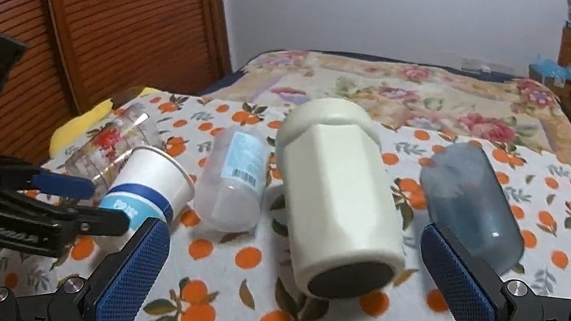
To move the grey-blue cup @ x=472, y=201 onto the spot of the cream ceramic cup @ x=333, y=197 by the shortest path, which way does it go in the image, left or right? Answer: left
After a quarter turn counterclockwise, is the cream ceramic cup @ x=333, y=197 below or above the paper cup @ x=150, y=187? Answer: above
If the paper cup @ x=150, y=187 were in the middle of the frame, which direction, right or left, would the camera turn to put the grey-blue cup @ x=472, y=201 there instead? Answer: right
